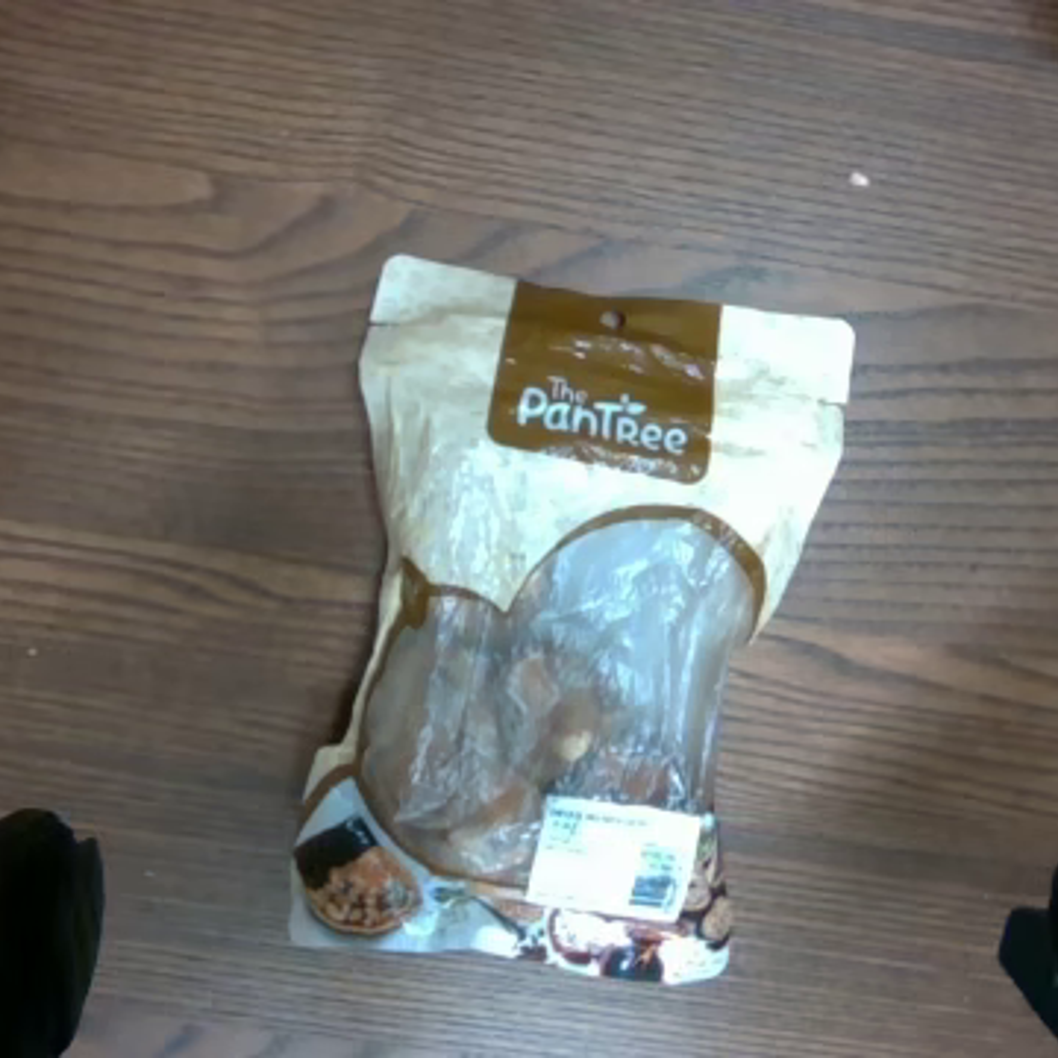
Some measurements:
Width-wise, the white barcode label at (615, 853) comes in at 5 cm.
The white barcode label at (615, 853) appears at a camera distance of 30 cm.
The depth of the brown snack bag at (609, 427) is 30 cm.
